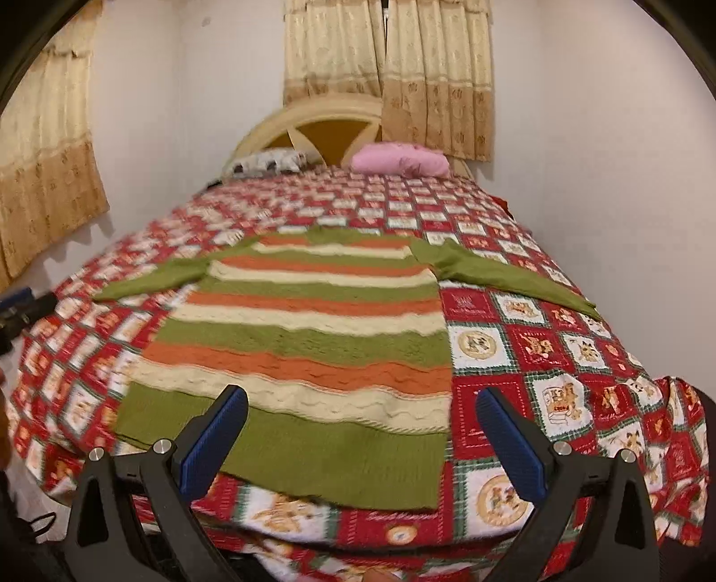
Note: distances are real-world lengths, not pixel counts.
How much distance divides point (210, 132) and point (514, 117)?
7.987 ft

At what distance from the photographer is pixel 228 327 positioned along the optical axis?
1.136 ft

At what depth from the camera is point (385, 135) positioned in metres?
1.631

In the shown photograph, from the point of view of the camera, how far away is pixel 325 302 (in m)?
0.391

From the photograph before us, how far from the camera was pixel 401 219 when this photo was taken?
0.741 meters

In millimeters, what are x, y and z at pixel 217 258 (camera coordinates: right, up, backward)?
(-306, 100, -521)

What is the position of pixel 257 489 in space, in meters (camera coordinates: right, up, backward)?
(-0.093, -0.164, -0.192)

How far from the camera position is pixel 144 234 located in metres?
0.820

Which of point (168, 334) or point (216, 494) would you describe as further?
point (168, 334)

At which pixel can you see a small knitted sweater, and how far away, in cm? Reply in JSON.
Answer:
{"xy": [313, 330], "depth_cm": 33.8}

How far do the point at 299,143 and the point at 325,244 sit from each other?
5.324 ft

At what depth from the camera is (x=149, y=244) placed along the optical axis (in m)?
0.712

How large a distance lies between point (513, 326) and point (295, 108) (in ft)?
6.749

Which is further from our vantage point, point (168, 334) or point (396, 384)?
point (168, 334)

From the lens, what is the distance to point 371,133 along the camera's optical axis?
165.4 centimetres

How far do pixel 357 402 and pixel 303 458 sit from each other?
7.5cm

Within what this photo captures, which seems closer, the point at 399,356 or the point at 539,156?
the point at 399,356

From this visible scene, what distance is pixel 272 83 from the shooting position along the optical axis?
1.488m
